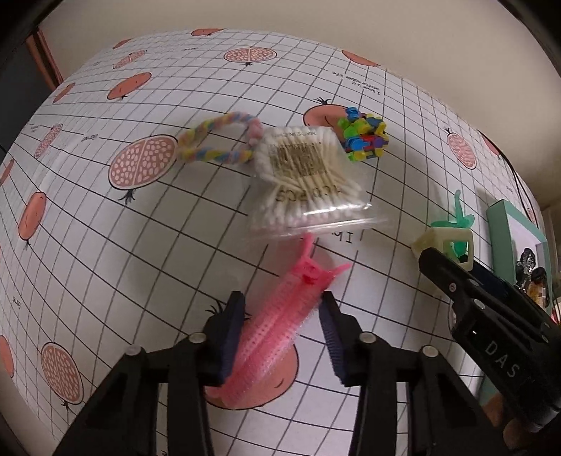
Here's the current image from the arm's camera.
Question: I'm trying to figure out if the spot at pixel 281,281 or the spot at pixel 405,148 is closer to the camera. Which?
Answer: The spot at pixel 281,281

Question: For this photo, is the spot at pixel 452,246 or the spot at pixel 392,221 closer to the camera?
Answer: The spot at pixel 452,246

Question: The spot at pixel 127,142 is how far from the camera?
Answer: 16.5 centimetres

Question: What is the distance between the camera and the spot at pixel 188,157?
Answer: 14.0 centimetres

